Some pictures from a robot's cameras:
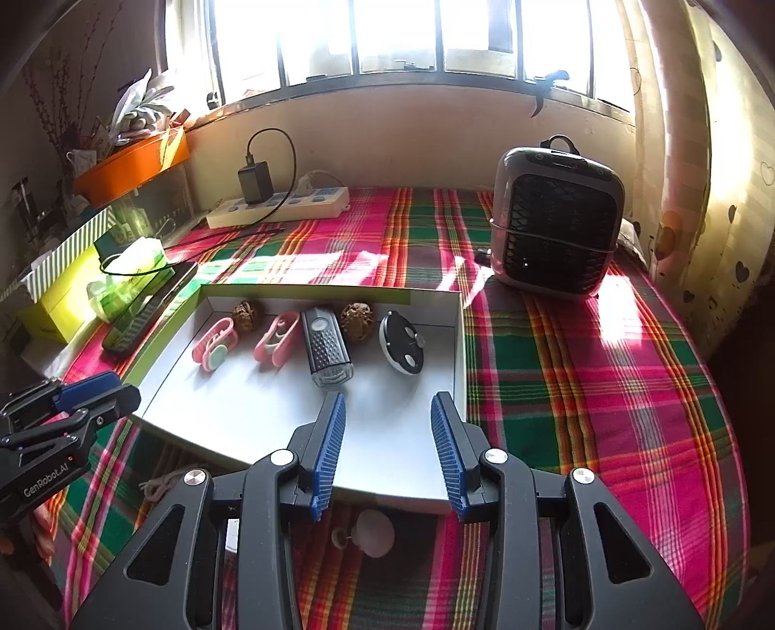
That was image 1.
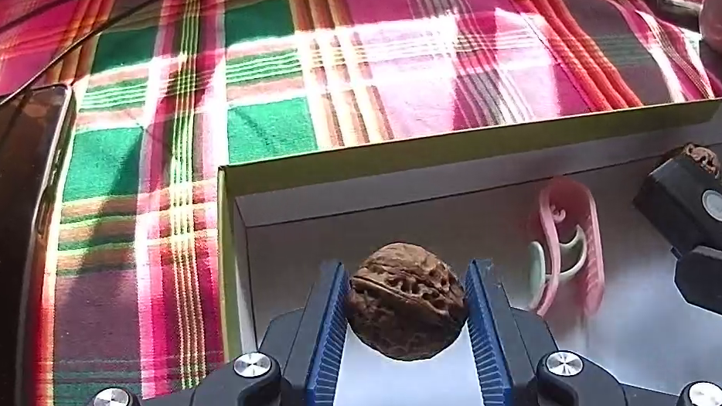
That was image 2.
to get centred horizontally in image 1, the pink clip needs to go right.
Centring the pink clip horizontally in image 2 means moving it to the left.
